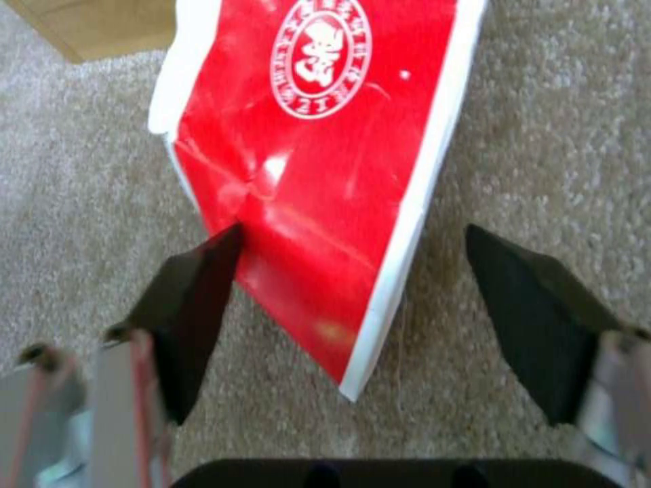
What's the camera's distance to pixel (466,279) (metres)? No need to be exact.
Depth: 0.14 m.
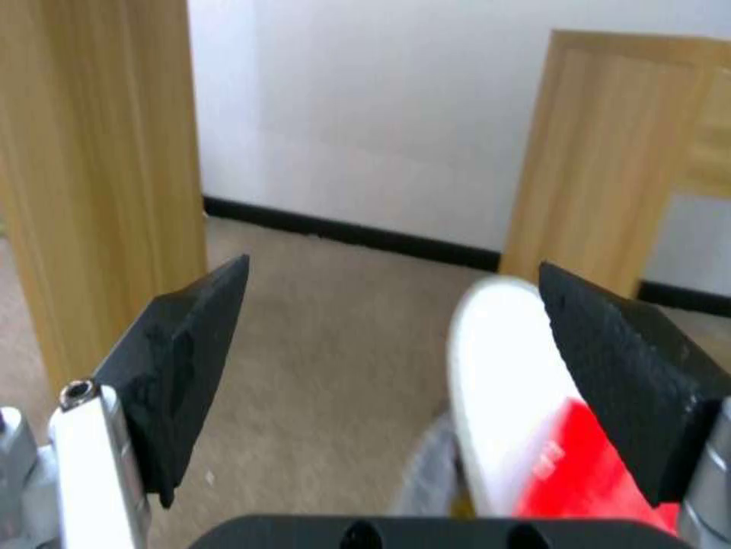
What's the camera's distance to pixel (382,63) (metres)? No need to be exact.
Depth: 0.93 m.
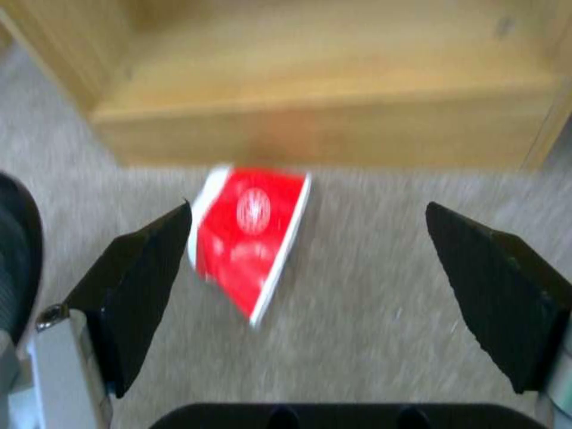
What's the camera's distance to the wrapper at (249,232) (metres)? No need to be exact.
Depth: 0.33 m.
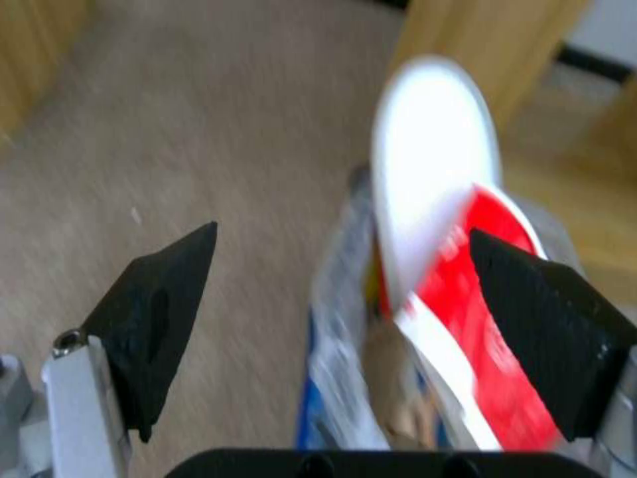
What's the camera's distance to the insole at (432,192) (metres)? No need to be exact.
Depth: 0.27 m.
